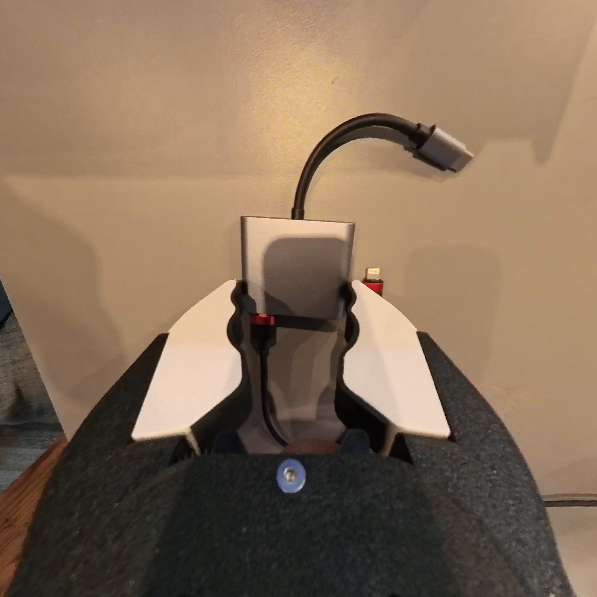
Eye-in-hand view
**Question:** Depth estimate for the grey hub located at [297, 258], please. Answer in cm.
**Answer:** 12.9

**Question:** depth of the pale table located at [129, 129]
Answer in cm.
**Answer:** 12.2

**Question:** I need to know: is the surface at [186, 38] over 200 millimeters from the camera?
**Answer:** No.

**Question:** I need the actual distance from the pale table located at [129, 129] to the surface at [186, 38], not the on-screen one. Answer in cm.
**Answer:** 4.7

